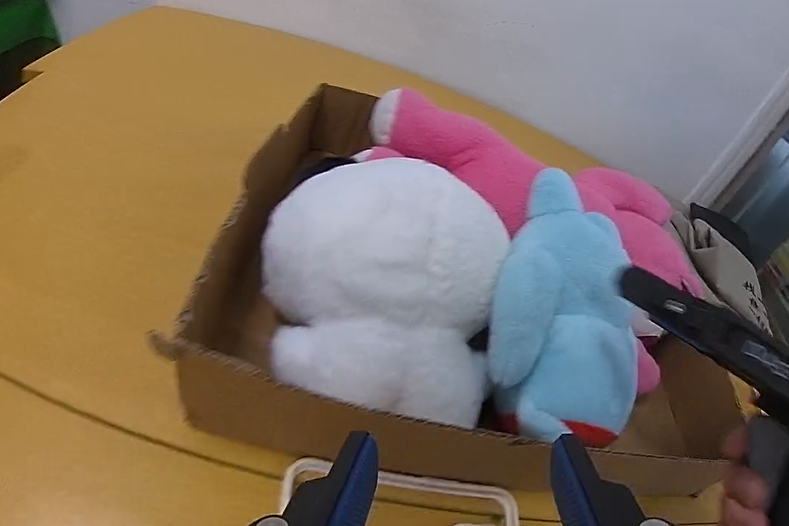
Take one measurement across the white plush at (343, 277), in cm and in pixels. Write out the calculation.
Real size ≈ 13.7 cm
Edge pixels: (263, 265), (490, 301)
Size in pixels = sqrt((490 - 263)^2 + (301 - 265)^2) = 230 px
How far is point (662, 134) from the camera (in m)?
0.851
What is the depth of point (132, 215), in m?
0.292
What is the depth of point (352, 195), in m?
0.243
